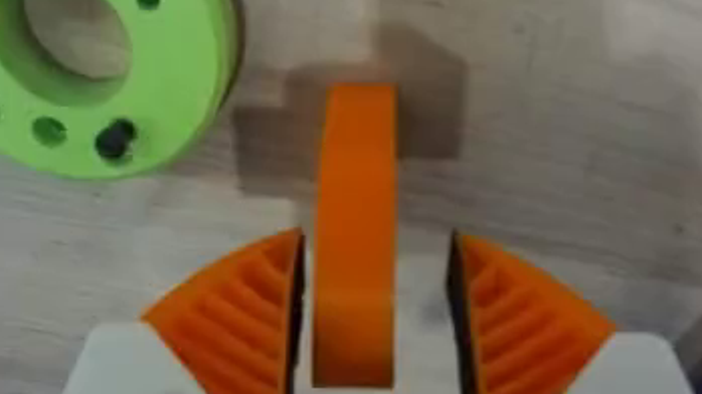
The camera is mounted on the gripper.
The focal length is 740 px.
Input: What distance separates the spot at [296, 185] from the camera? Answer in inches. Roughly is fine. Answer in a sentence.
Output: The spot at [296, 185] lies at roughly 10 in from the camera.
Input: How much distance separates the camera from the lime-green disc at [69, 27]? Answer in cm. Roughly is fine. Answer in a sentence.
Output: Along the camera's viewing axis, the lime-green disc at [69, 27] is 23 cm out.
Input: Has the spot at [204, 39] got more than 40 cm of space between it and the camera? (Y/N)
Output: N
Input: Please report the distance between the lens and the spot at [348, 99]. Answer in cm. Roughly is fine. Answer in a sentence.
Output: Along the camera's viewing axis, the spot at [348, 99] is 22 cm out.
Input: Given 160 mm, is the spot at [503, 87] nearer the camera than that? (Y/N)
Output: N
